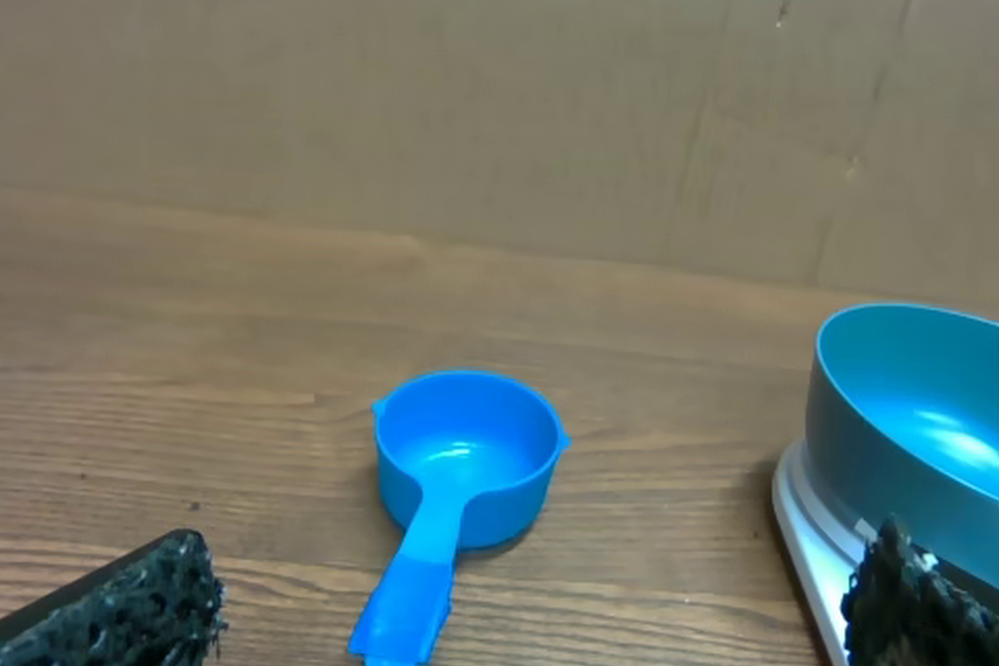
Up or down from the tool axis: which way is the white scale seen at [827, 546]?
In gripper coordinates, pointing straight at the white scale seen at [827, 546] requires the gripper to move down.
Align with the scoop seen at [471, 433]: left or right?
The side of the gripper that the scoop seen at [471, 433] is on is the left.
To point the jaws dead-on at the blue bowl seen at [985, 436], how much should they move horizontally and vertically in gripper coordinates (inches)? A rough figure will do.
To line the gripper up with the blue bowl seen at [985, 436] in its own frame, it should move 9in right and 6in down.
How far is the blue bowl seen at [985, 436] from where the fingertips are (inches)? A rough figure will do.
The Euclidean distance from the gripper fingertips to the blue bowl seen at [985, 436] is 14in.
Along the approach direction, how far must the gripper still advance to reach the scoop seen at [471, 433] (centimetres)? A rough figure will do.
The forward distance from the fingertips along the approach axis to the scoop seen at [471, 433] is 23cm.
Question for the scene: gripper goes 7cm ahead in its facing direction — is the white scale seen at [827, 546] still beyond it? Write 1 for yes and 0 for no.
1
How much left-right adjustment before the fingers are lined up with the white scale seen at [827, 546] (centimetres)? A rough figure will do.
The side-to-side move that centers the gripper on the white scale seen at [827, 546] is 13cm right.
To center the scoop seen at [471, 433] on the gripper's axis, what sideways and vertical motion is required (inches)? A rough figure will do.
The in-plane displacement from the gripper axis to the scoop seen at [471, 433] amounts to 2in left and 5in down.
